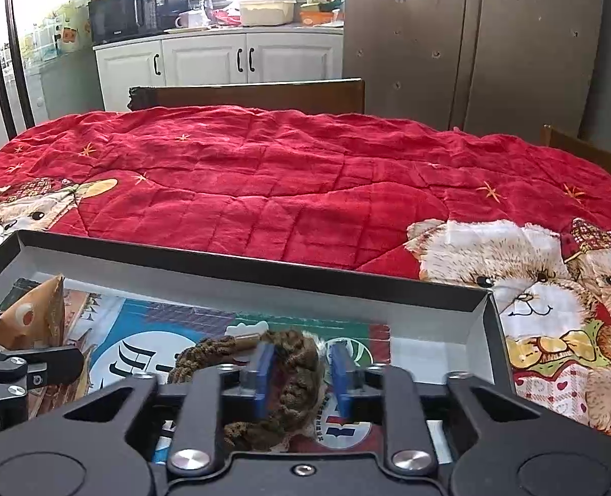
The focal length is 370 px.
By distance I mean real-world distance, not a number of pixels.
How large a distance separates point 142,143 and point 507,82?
117.7 centimetres

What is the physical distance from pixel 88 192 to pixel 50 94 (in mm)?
1841

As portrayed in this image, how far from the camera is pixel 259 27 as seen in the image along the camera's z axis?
1.471 meters

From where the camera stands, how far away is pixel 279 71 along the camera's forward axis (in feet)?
5.112

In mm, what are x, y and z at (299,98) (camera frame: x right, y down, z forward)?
(-10, -263, 627)

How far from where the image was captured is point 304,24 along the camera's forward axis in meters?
1.536

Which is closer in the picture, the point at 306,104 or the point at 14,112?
the point at 306,104

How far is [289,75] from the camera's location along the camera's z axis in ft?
5.110

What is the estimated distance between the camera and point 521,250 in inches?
10.20

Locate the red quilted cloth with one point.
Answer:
(306, 183)

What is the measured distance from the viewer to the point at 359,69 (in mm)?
1164

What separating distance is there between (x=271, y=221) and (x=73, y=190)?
230mm

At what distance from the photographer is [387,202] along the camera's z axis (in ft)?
1.031

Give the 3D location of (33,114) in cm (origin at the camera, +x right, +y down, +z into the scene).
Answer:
(-139.1, -70.0, 147.8)

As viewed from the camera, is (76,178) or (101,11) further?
(101,11)

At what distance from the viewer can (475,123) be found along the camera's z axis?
117.2cm

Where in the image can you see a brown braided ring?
[300, 360]

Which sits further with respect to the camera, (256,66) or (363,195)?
(256,66)

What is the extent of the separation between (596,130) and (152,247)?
4.849ft
